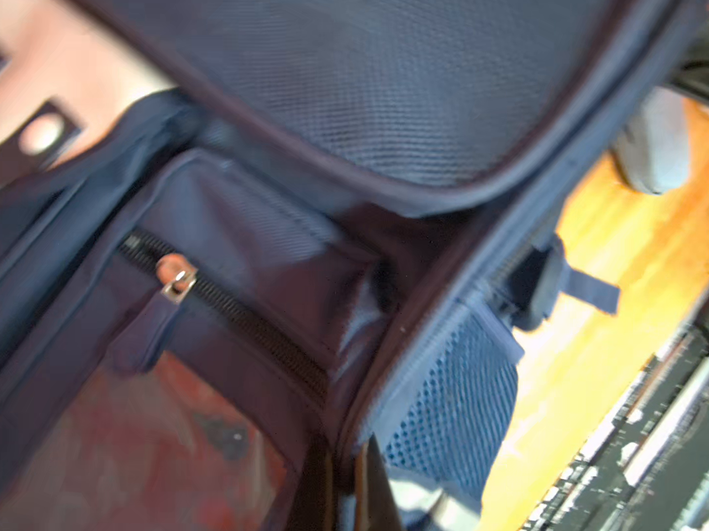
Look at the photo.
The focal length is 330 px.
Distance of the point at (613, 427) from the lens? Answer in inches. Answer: 12.1
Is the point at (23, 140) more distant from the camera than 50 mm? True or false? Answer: True.
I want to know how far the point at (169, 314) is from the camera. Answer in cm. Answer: 11.7
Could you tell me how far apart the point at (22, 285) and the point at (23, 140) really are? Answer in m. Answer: 0.046
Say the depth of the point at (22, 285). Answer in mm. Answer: 110
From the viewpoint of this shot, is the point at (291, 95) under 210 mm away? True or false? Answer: True.
